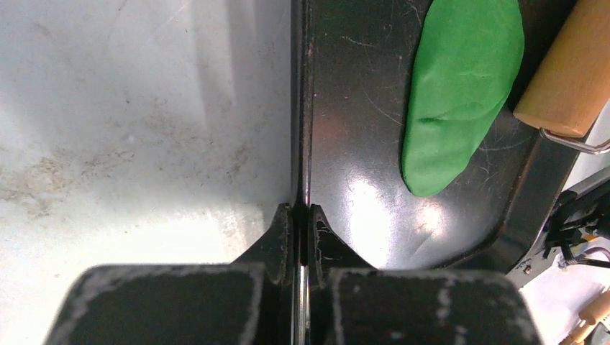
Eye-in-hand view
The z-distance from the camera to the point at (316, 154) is 147 mm.
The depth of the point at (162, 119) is 108 mm.
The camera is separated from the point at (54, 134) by 95 mm.
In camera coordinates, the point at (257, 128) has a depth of 127 mm.
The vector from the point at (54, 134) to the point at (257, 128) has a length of 67 mm.
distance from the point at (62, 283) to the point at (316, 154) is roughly 114 mm
